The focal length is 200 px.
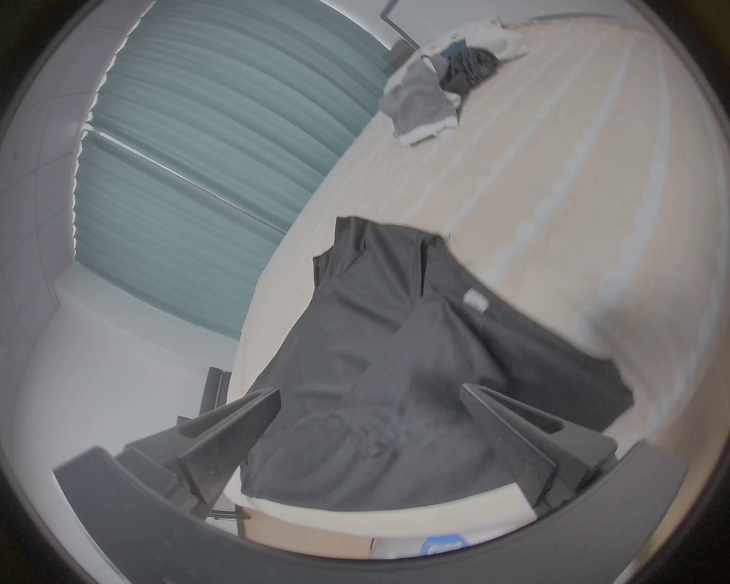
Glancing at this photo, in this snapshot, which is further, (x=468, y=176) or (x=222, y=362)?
(x=222, y=362)

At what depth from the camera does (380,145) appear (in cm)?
52.4

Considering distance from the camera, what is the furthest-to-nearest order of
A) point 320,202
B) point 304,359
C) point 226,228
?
point 226,228
point 320,202
point 304,359

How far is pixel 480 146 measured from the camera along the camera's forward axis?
20.1 centimetres

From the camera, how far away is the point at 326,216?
60.7 centimetres

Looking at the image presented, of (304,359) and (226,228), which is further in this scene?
(226,228)

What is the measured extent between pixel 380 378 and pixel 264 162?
1680mm

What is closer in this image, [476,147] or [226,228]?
[476,147]

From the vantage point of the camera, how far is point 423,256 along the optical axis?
0.20 m

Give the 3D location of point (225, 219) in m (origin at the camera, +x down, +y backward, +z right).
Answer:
(-0.620, -1.406, -1.185)

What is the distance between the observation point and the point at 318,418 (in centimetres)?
21.4

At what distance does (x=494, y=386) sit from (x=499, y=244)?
0.11 metres

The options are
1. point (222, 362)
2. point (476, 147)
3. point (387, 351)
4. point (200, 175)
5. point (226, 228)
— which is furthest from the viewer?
point (222, 362)

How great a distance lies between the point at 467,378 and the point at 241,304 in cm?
237.3

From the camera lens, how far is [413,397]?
0.14m

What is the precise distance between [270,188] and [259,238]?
0.46 meters

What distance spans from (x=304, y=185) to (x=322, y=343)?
59.53 inches

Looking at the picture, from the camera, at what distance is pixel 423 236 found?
0.20 metres

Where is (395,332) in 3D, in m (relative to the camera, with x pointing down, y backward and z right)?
(0.038, -0.183, 0.030)

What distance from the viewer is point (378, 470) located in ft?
0.40

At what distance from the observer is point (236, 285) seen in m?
1.83

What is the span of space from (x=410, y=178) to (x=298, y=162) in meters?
1.40

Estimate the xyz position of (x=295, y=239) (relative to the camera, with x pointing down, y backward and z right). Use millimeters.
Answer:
(-248, -883, -323)
